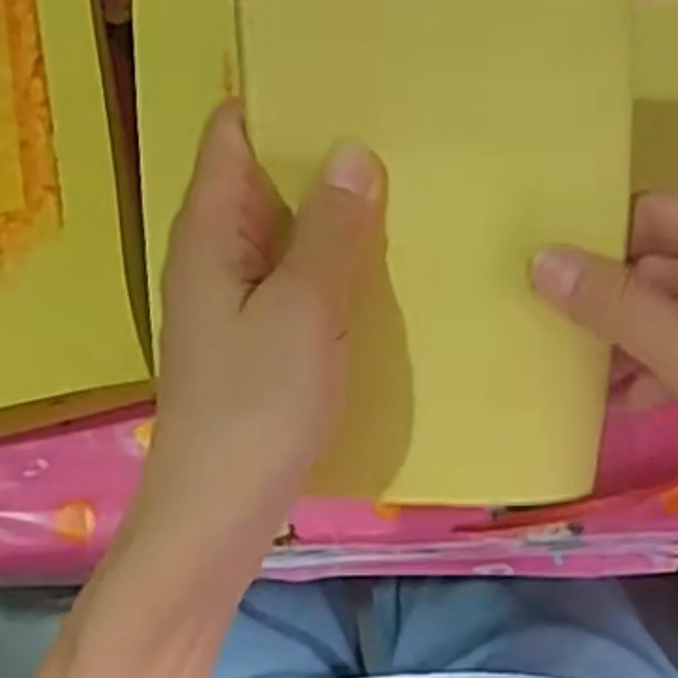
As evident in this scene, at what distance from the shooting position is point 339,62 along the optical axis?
30.8 cm

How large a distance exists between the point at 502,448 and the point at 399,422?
33 millimetres

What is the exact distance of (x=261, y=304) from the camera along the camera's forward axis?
0.928 ft

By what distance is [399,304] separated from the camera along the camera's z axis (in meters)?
0.321

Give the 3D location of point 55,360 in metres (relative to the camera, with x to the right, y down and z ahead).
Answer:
(-0.108, 0.008, 0.420)

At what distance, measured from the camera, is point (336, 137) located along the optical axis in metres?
0.313

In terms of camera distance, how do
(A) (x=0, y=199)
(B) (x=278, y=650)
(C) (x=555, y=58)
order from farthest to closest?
(B) (x=278, y=650), (A) (x=0, y=199), (C) (x=555, y=58)

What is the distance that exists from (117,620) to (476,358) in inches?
4.90

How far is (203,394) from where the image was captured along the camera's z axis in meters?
0.280

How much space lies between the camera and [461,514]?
43.8 centimetres

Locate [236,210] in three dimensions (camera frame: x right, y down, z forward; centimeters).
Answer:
(-2.8, -3.6, 29.7)

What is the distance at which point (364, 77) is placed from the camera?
0.310m

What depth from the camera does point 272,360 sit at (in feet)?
0.915

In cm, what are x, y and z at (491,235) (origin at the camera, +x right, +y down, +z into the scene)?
(4.6, -3.2, 31.8)

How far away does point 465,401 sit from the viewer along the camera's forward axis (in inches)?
12.68

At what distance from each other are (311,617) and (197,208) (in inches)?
16.24

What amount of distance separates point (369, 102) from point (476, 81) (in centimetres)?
3.2

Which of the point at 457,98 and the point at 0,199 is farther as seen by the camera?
the point at 0,199

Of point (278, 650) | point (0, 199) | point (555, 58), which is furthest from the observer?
point (278, 650)

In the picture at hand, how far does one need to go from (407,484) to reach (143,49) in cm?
21.0

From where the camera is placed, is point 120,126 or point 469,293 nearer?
point 469,293

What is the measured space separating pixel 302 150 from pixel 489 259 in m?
0.065

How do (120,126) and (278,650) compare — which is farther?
(278,650)
